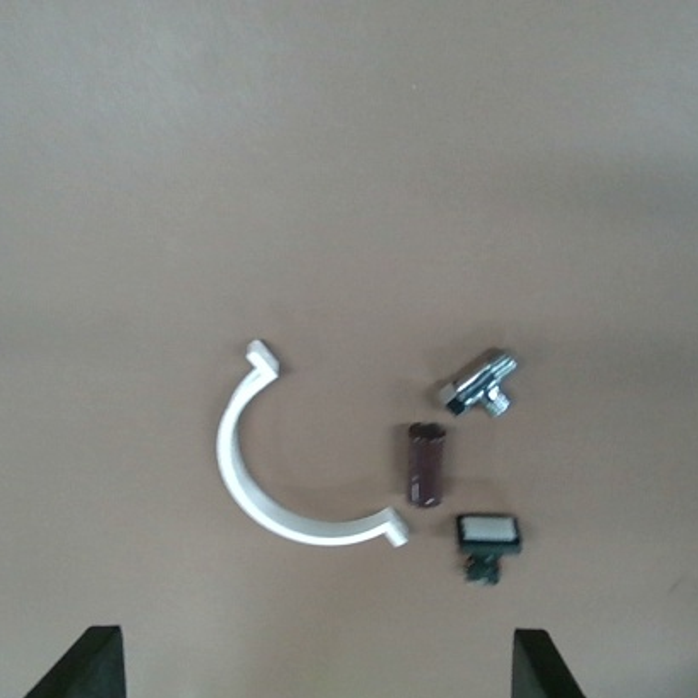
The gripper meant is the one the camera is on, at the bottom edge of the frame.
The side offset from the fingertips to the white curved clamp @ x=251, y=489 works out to 8 centimetres to the left.
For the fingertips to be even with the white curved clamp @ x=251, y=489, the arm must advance 37 centimetres.
